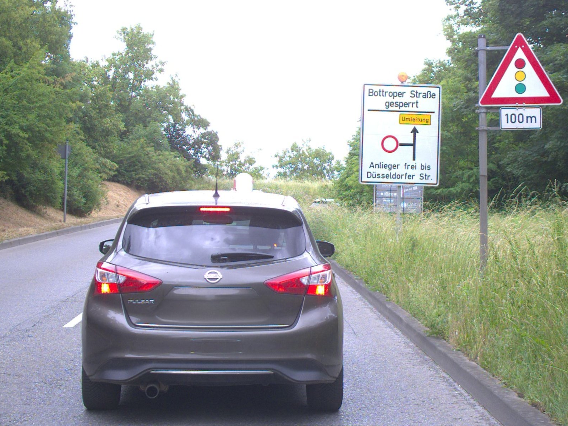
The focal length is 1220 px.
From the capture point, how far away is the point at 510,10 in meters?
33.0

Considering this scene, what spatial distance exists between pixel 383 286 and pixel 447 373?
735cm

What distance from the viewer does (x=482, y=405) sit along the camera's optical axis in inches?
347

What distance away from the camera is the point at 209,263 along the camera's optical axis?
7863mm

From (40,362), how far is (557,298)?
4584mm

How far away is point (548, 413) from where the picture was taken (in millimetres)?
7634

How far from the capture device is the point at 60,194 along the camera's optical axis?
44307 mm

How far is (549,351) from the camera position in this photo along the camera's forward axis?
799 cm

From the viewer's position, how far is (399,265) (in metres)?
16.8

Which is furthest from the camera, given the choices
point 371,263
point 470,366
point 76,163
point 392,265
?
point 76,163

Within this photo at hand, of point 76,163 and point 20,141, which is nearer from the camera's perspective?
point 20,141

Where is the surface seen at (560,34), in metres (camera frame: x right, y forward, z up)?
(8.03, 35.34, 5.15)

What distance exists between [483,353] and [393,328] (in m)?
3.89

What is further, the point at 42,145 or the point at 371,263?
the point at 42,145

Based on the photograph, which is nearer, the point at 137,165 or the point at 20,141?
the point at 20,141

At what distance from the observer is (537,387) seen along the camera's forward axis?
8.17m

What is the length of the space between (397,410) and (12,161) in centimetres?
2669

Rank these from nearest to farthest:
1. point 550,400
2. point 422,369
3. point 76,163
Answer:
1. point 550,400
2. point 422,369
3. point 76,163

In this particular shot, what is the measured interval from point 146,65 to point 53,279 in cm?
6158

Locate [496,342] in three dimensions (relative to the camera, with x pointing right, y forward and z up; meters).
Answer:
(1.70, 9.71, -1.02)

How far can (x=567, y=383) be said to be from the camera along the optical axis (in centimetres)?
752

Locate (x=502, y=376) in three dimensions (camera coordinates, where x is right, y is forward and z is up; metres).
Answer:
(1.64, 9.13, -1.22)

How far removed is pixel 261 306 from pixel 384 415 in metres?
1.34
